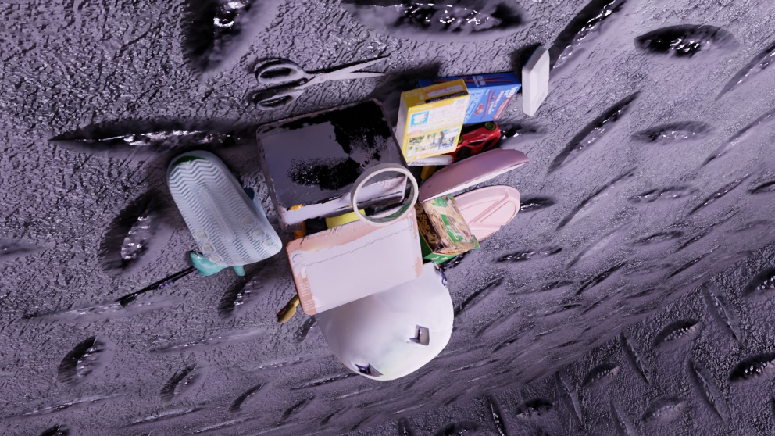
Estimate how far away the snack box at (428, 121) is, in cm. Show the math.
Edge pixels: (433, 84), (433, 156)
Physical size parallel to the image plane ≈ 9.9 cm
Size in the image = 156 - 84 = 72 px
Focal length ≈ 720 px
Depth = focal length · physical size / size in the image = 720 · 9.9 / 72 = 99.0 cm
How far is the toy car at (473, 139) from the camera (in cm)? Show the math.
Edge pixels: (444, 154), (501, 134)
Physical size parallel to the image plane ≈ 9.6 cm
Size in the image = √((501 - 444)² + (154 - 134)²) = 60 px
Depth = focal length · physical size / size in the image = 720 · 9.6 / 60 = 115.2 cm
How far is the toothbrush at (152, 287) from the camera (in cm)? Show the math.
Edge pixels: (119, 303), (193, 267)
Physical size parallel to the image plane ≈ 14.0 cm
Size in the image = √((193 - 119)² + (303 - 267)²) = 82 px
Depth = focal length · physical size / size in the image = 720 · 14.0 / 82 = 122.9 cm
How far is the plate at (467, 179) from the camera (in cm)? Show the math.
Edge pixels: (418, 197), (526, 156)
Physical size parallel to the image plane ≈ 18.9 cm
Size in the image = √((526 - 418)² + (197 - 156)²) = 116 px
Depth = focal length · physical size / size in the image = 720 · 18.9 / 116 = 117.3 cm
